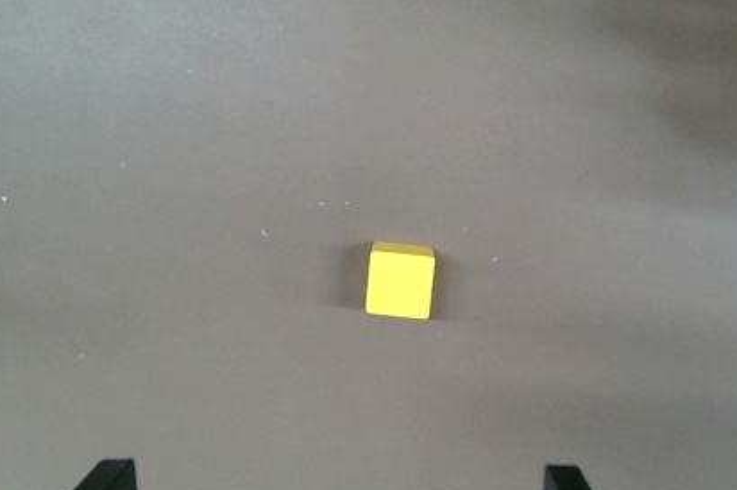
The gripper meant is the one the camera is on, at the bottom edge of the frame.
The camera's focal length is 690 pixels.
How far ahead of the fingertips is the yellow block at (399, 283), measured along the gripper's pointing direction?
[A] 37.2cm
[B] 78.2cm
A
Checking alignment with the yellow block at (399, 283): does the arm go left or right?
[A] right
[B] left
A
